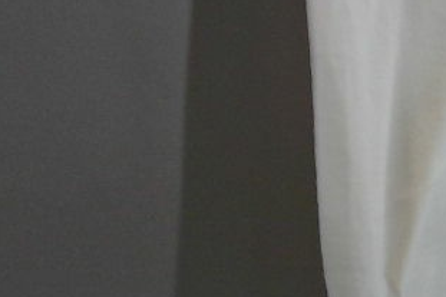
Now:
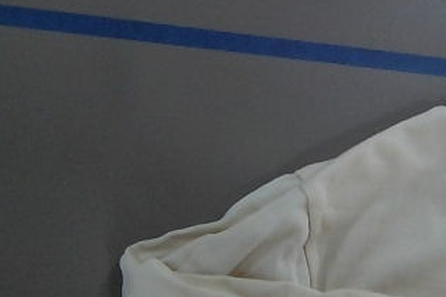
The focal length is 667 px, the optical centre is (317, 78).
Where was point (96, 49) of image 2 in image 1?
out of view
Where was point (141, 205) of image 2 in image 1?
out of view
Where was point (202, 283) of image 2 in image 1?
out of view
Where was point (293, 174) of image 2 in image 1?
out of view
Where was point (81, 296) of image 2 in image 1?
out of view
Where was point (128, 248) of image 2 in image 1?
out of view
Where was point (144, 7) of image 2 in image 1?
out of view
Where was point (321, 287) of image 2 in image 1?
out of view
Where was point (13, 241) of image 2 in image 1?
out of view
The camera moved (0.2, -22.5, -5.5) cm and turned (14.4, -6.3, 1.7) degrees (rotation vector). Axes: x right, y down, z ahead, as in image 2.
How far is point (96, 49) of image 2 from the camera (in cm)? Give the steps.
Same point in image 1: out of view, so can't triangulate
Estimated depth ≈ 31.6 cm
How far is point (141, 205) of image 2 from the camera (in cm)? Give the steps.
Same point in image 1: out of view, so can't triangulate
Estimated depth ≈ 29.9 cm
